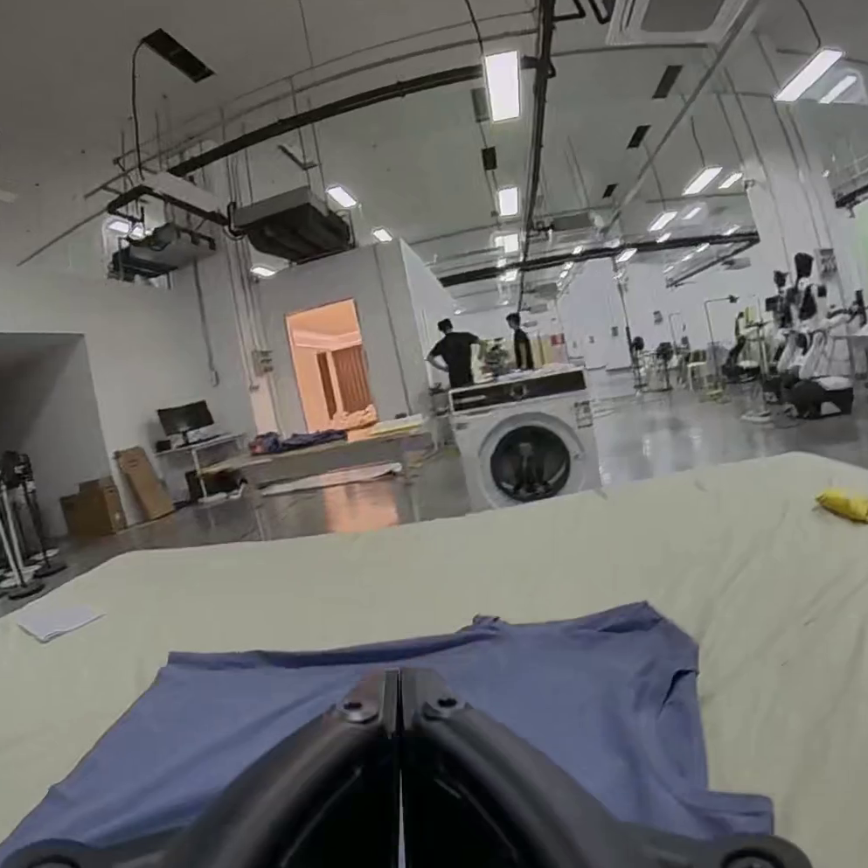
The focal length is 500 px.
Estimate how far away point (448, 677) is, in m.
0.522
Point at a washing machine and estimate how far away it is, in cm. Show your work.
Position in the image: (524, 440)
Endpoints: (459, 450), (592, 423)
Apparent span = √((592 − 459)² + (450 − 423)²) = 136 px
Real span ≈ 58.7 cm
Depth = focal length × real span ÷ apparent span = 500 × 58.7 ÷ 136 = 215.8 cm
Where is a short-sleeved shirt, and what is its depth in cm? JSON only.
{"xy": [454, 347], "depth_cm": 614.2}
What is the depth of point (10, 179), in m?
5.032
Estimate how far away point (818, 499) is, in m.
0.673
